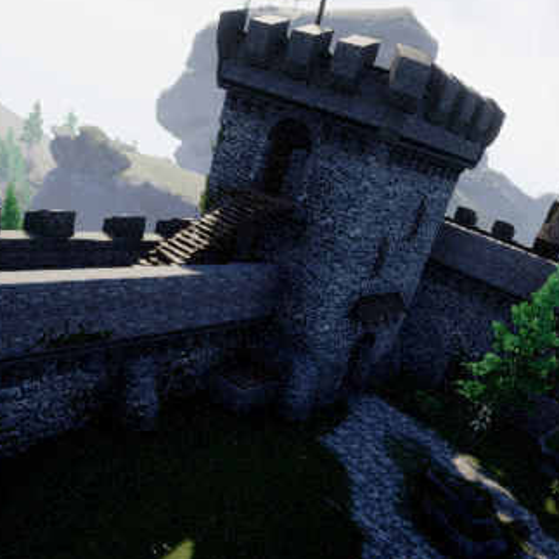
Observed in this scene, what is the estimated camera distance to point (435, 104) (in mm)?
25857

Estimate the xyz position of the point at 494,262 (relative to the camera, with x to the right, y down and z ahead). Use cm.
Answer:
(1386, -96, 3587)

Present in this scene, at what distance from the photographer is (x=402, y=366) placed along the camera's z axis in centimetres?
4054

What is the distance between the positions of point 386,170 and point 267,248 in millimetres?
7229

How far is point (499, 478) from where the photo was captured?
27207mm

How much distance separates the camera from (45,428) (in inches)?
839

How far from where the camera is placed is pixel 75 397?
71.9 feet

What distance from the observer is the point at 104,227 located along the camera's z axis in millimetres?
26392

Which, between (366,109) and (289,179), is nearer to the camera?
(366,109)

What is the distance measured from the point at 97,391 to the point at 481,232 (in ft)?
95.9

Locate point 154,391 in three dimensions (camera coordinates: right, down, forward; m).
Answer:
(-5.38, 4.95, 23.85)

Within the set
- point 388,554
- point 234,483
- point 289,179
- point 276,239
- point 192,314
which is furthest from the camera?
point 289,179

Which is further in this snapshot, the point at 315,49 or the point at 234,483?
the point at 315,49

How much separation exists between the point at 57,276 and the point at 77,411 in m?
6.02

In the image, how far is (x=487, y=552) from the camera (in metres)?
20.4

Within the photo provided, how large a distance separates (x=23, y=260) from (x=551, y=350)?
29944 mm

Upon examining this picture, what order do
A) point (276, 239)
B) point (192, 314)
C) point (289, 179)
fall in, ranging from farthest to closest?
point (289, 179) → point (276, 239) → point (192, 314)

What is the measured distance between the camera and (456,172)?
3245 cm

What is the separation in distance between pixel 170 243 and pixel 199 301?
3013 millimetres

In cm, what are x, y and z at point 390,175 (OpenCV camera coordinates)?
(522, -461, 2696)

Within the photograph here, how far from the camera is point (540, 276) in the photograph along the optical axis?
112ft

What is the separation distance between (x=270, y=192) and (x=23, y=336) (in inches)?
608

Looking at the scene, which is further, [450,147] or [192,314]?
[450,147]
